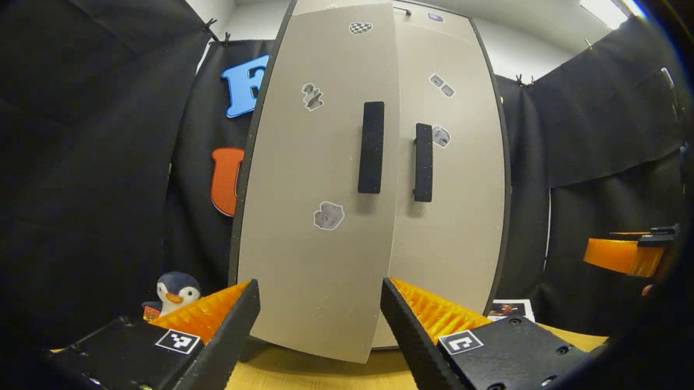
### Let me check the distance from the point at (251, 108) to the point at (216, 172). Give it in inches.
13.9 inches.

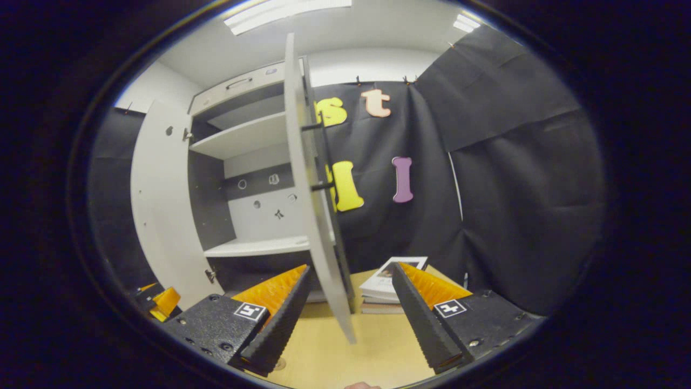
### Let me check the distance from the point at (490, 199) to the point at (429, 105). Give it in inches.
30.8 inches.

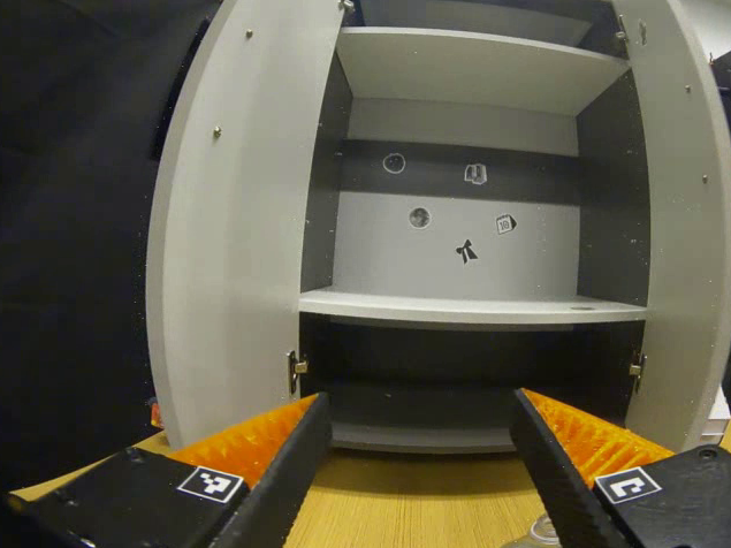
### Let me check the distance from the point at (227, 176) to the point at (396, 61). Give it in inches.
17.8 inches.

